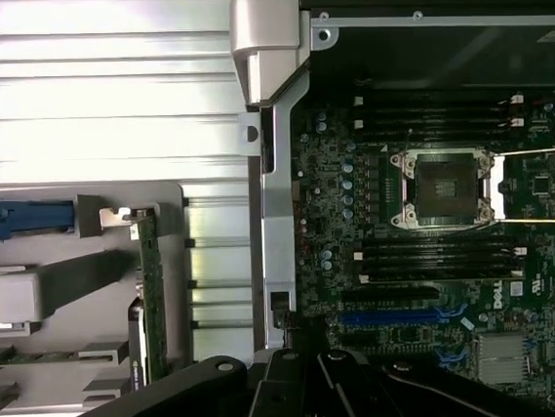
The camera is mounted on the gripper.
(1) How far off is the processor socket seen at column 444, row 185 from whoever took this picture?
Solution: 35.1 cm
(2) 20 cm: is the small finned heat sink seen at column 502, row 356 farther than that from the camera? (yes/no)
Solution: yes
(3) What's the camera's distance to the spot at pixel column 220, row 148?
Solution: 36.8 cm
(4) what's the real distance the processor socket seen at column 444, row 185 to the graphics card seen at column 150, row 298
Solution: 27.4 cm
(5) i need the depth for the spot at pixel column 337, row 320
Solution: 35.4 cm
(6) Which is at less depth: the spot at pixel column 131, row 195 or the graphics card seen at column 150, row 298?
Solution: the graphics card seen at column 150, row 298
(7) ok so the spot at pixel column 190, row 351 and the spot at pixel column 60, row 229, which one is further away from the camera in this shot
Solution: the spot at pixel column 190, row 351
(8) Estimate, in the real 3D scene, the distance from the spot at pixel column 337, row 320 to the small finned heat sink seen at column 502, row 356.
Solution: 15.7 cm
